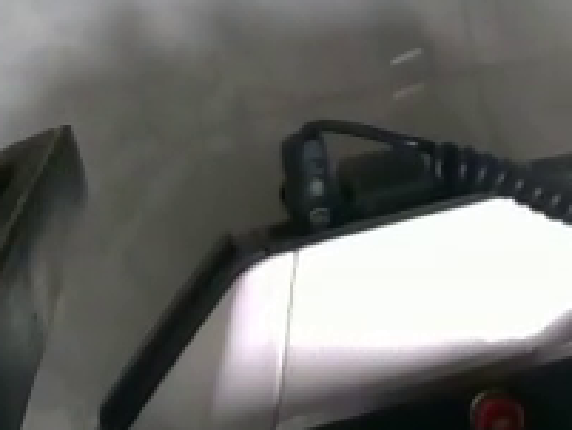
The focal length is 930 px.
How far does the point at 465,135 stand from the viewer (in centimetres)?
70.2

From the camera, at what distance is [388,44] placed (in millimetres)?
682

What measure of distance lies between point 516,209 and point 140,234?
0.32 m

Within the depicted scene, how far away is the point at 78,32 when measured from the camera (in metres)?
0.65

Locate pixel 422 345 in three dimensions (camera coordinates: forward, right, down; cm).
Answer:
(48.1, 7.2, 6.8)

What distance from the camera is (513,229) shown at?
46.1 centimetres

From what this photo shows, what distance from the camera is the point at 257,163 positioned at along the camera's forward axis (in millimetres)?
686

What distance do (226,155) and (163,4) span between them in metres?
0.12

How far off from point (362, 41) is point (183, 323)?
288 mm

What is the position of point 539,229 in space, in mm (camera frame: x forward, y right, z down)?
(462, 129, 7)

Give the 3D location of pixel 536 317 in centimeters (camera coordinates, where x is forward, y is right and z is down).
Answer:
(48.3, 13.4, 5.4)

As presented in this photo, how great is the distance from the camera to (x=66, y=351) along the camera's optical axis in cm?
69.6

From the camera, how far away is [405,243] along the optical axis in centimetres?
46.0

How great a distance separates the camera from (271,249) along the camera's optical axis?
18.47 inches

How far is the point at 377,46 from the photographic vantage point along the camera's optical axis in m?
0.68
